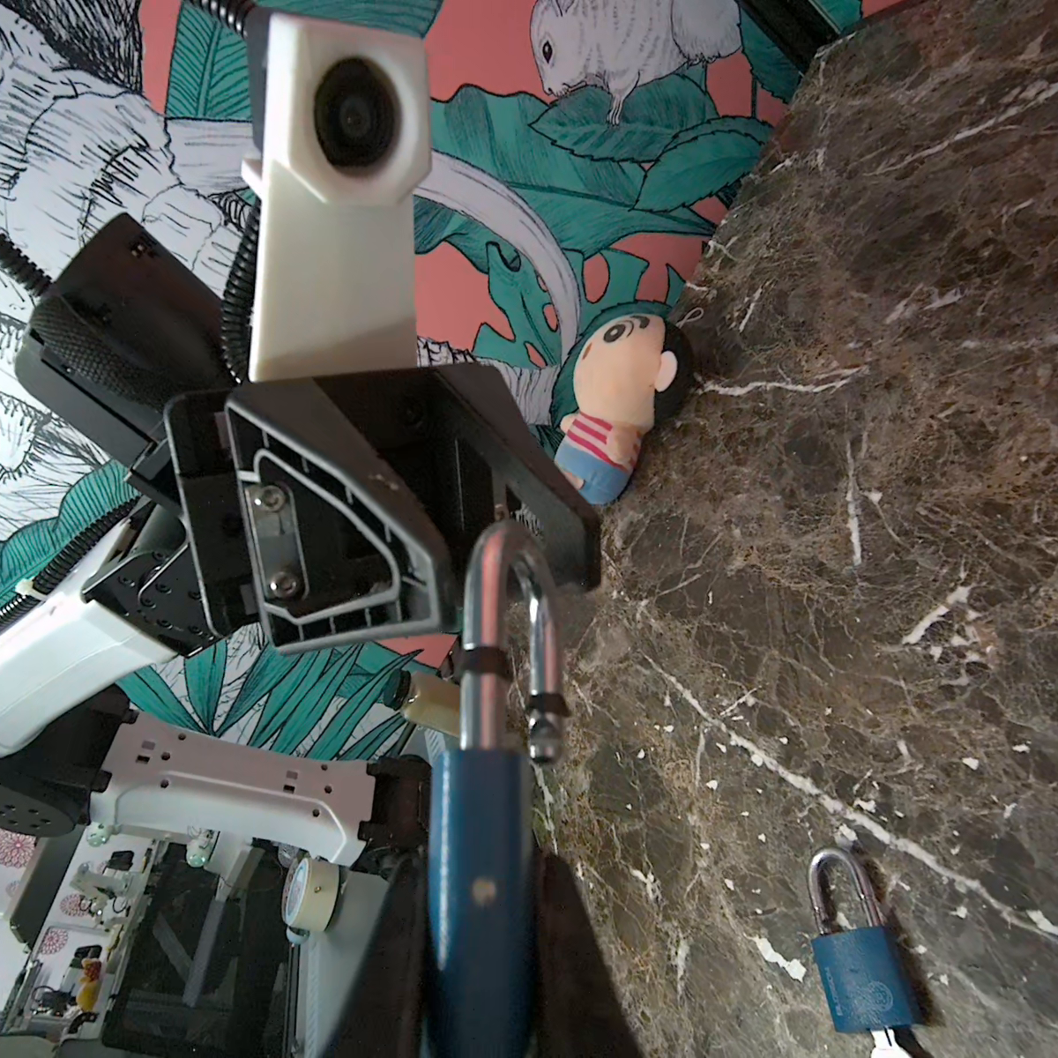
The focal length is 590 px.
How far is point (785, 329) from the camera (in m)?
0.483
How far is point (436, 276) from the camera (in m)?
0.641
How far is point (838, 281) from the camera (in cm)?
45.2
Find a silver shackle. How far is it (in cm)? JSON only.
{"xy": [507, 556], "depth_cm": 9.0}
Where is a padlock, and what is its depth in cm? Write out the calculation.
Position in the image: (871, 997)
Edges: (813, 953), (888, 931)
Span in the image = sqrt((888 - 813)^2 + (953 - 931)^2) = 78 px
Physical span ≈ 3.5 cm
Depth = focal length * physical span / span in the image = 590 * 3.5 / 78 = 26.5 cm
